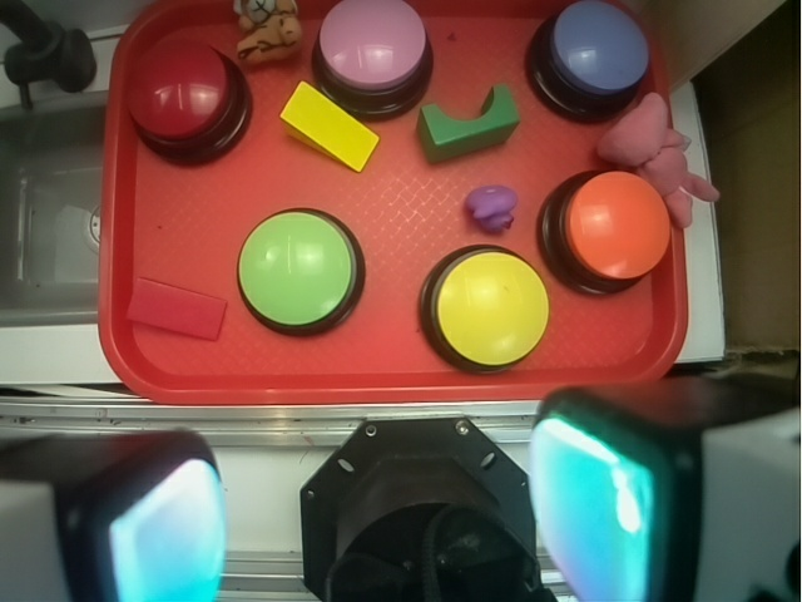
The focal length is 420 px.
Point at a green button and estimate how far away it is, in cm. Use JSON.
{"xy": [298, 267], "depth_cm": 25.5}
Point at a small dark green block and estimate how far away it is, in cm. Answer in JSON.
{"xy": [469, 127], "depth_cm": 26.4}
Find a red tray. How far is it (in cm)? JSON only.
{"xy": [377, 370], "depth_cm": 28.8}
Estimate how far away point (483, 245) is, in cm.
28.0
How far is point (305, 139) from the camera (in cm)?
28.8
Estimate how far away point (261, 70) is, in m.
0.298
